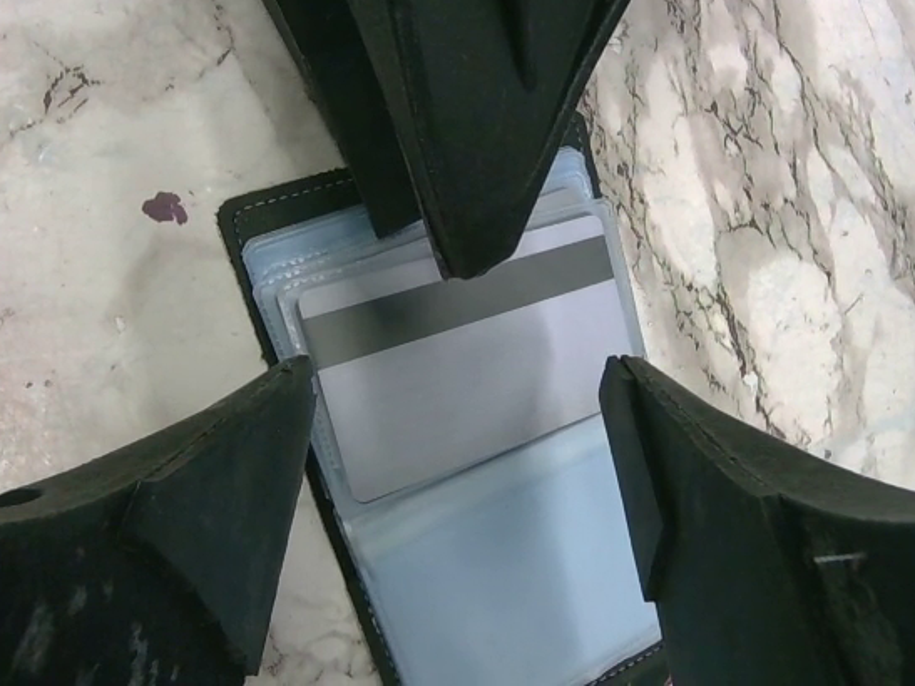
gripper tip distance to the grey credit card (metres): 0.021
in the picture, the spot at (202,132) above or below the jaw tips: above
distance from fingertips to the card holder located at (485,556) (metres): 0.057
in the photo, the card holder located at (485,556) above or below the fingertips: below
